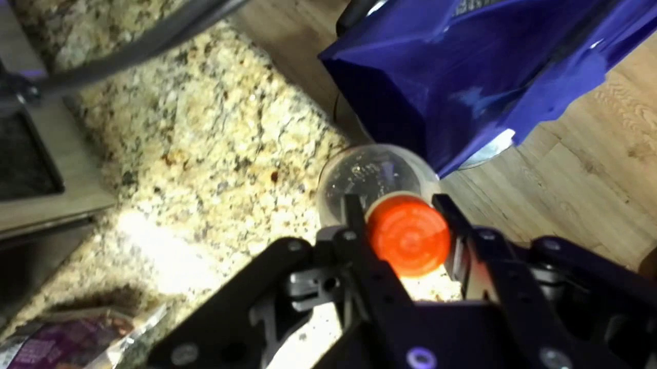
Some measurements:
1. The spot at (73,108) is how far from the pale brown wood-plank floor @ (585,154), in inches? Spell it out.
fifty-five inches
2. Quick check: how far is the speckled tan stone counter @ (246,123) from the crinkled purple-printed packet @ (77,338), in inches? Spell it out.
nine inches
3. Say the depth of the speckled tan stone counter @ (246,123). Use inches. Spell it out.
fourteen inches
4. What's the camera depth reading for the pale brown wood-plank floor @ (585,154), in inches? Spell it out.
forty-eight inches
5. What's the distance from my viewpoint to the round red plastic cap @ (410,236), in inches? Spell it out.
six inches
